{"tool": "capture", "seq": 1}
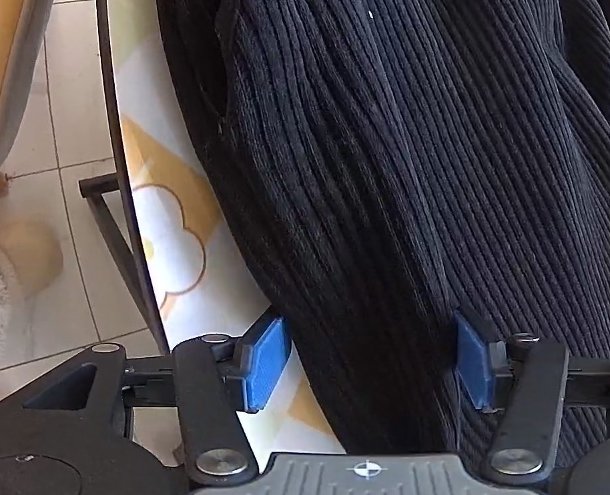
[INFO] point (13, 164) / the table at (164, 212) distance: 70.1 cm
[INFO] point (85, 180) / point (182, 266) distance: 66.4 cm
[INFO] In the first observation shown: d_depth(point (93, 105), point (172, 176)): 61.1 cm
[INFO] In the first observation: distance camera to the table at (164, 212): 14.1 cm
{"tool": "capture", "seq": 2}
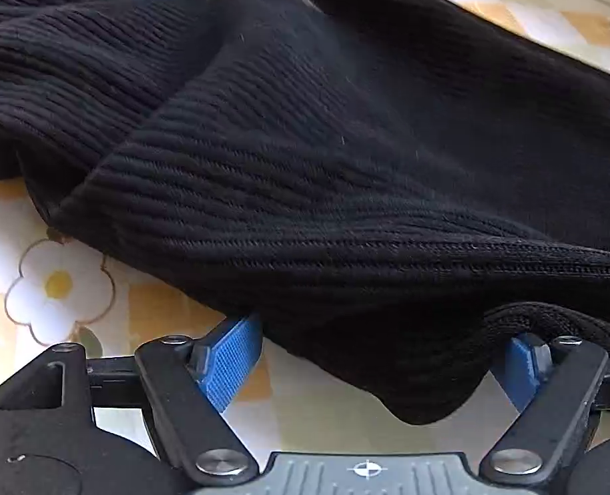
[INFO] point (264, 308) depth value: 13.5 cm
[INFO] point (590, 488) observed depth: 5.0 cm
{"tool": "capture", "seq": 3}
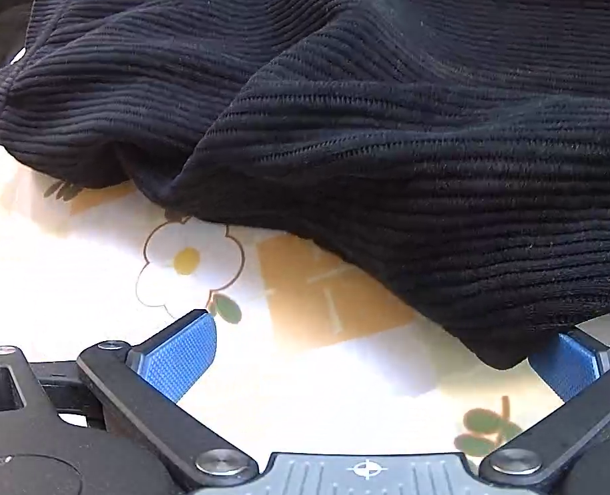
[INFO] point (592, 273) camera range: 10.9 cm
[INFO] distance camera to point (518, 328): 11.5 cm
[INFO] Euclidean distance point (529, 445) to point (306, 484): 3.2 cm
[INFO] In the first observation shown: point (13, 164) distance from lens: 68.6 cm
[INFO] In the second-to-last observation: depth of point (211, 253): 13.2 cm
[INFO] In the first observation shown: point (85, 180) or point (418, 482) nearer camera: point (418, 482)
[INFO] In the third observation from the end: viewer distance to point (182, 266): 14.4 cm
